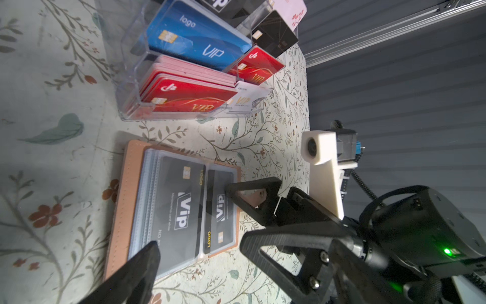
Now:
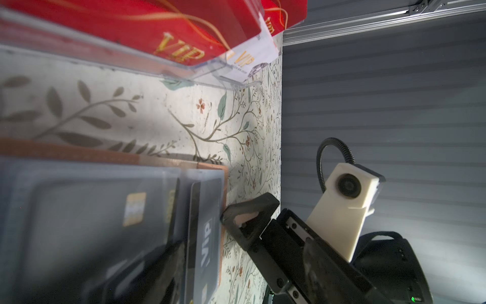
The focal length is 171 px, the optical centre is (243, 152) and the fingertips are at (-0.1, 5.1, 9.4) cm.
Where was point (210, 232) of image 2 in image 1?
[224, 202]
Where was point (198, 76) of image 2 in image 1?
[215, 114]
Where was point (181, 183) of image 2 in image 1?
[205, 168]
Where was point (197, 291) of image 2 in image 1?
[216, 232]
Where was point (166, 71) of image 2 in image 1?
[198, 115]
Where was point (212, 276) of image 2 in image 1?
[228, 231]
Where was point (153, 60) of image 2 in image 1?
[192, 113]
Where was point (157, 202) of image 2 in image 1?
[195, 173]
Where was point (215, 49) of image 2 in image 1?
[218, 103]
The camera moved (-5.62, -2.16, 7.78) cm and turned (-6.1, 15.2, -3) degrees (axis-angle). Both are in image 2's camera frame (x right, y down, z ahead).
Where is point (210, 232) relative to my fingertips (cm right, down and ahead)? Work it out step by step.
Same point in image 1: (224, 202)
Lens distortion: small
With the camera's turn undone = (224, 202) rotated by (6.1, -15.2, 3) degrees = (174, 183)
Disparity in y = 183 - 232 = -49 px
Pixels from centre = 183 - 152 = 31 px
Depth = (focal length * move down - pixels from centre * move ahead) / disparity = (171 * (-2.16) - 31 * 7.78) / (-49) = (-369.36 - 241.18) / (-49) = -610.54 / (-49) = 12.5 cm
Right of the camera ≈ -2.3 cm
Down from the camera ≈ 5.5 cm
Offset = (right, down, depth) - fingertips = (-2.3, 5.5, 12.5) - (-0.1, 5.1, 9.4) = (-2.2, 0.4, 3.1) cm
Between the fingers? no
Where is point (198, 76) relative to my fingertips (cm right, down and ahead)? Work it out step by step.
Same point in image 1: (215, 114)
Lens distortion: small
With the camera's turn undone = (215, 114) rotated by (6.1, -15.2, 3) degrees = (166, 87)
Disparity in x = 166 - 198 = -32 px
Pixels from centre = 166 - 243 = -77 px
Depth = (focal length * move right - pixels from centre * move ahead) / disparity = (171 * (-5.62) - (-77) * 7.78) / (-32) = (-961.02 - (-599.06)) / (-32) = -361.96 / (-32) = 11.3 cm
Right of the camera ≈ -2.9 cm
Down from the camera ≈ -4.7 cm
Offset = (right, down, depth) - fingertips = (-2.9, -4.7, 11.3) - (-0.1, 5.1, 9.4) = (-2.8, -9.8, 1.9) cm
Between the fingers? no
